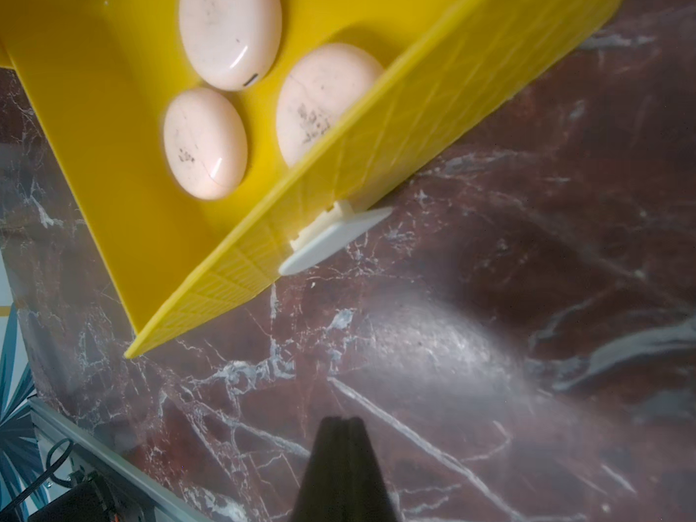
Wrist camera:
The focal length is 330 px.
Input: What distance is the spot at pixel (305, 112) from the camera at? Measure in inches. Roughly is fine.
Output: About 5 in.
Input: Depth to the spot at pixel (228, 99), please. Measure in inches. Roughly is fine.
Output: Somewhere near 6 in.
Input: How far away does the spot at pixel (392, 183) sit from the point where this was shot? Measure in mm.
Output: 120 mm or so.
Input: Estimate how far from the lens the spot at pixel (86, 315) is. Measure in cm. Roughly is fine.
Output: Maybe 34 cm.
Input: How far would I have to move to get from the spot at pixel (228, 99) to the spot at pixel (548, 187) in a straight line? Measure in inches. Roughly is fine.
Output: I get 6 in.
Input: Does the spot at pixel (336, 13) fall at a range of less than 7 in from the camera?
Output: Yes.
